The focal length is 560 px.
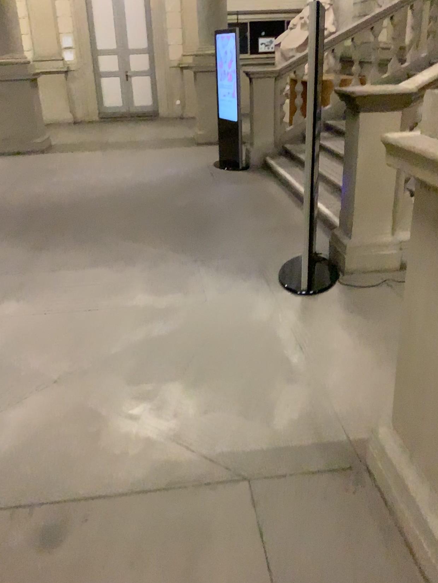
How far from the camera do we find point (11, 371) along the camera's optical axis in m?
3.11

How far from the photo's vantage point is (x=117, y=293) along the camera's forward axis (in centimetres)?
402

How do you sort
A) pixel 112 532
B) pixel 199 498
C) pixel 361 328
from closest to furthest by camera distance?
1. pixel 112 532
2. pixel 199 498
3. pixel 361 328

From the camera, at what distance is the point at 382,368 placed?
9.68ft

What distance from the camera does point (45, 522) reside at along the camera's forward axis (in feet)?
6.83

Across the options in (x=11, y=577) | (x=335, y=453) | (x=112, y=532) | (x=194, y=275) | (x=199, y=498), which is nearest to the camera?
(x=11, y=577)

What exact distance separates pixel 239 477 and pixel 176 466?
0.89 feet

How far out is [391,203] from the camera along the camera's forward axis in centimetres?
416

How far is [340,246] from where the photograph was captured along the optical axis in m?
4.34

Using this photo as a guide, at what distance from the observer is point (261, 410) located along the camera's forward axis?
2670 mm

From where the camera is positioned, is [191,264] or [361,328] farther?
[191,264]

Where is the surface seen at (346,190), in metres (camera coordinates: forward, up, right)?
(4.06, 0.73, 0.91)

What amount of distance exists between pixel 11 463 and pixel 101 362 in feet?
2.80

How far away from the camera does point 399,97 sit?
12.1 feet

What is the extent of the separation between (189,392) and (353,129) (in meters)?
2.23

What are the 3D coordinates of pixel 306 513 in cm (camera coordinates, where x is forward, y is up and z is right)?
(206, -82, 32)

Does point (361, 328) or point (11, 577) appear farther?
point (361, 328)

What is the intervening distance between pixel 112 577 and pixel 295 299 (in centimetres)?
232

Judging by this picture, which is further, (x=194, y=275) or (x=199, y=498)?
(x=194, y=275)

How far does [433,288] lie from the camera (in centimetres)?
168

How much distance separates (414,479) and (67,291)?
2.90 meters

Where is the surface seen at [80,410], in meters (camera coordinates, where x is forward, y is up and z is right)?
(2.74, -0.58, -0.67)

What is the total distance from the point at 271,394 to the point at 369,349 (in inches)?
28.0
